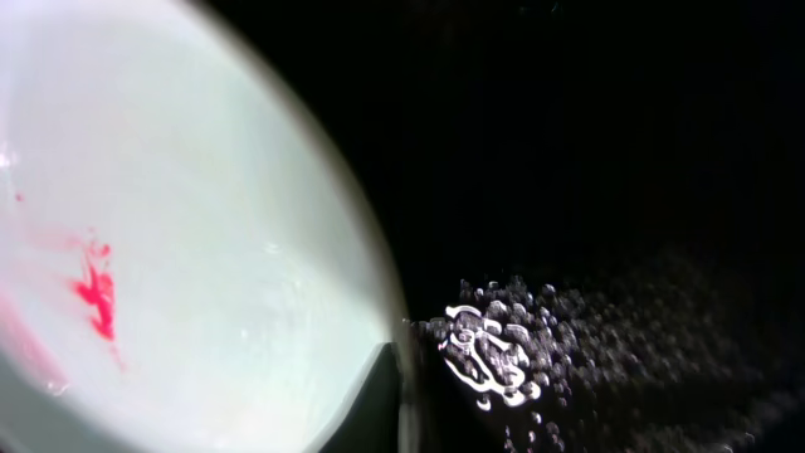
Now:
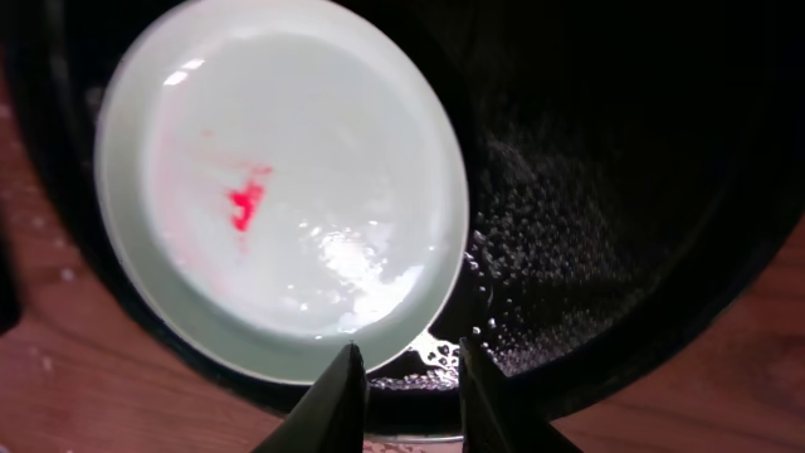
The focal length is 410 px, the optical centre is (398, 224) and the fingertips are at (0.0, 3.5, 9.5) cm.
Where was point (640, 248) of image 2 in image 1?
[774, 327]
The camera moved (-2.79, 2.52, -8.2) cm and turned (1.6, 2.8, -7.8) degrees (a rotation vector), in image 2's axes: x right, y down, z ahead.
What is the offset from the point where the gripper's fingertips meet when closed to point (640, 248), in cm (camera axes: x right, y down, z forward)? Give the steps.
Same point in image 1: (774, 327)
Lens distortion: small
With the camera's turn undone = (774, 327) rotated by (-1.6, -2.8, 7.8) degrees = (724, 382)
Shift in y = 382 - 248 = 134 px
Pixels from centre = 382 - 224 = 158 px
Depth = (focal length * move down - pixels from centre * move ahead) / shift = (410 * 2.52 - 158 * (-8.2)) / 134 = (1033.2 - (-1295.6)) / 134 = 2328.8 / 134 = 17.4 cm
Right of the camera = (x - centre x) * depth / focal length = (640 - 398) * 17.4 / 410 = 10.3 cm
Down from the camera = (y - centre y) * depth / focal length = (248 - 224) * 17.4 / 410 = 1.0 cm
From the fingertips = (right, down, depth) - fingertips = (10.3, 1.0, 17.4) - (0.0, 3.5, 9.5) = (10.3, -2.5, 7.9) cm
Would the fingertips close on that exact spot? no
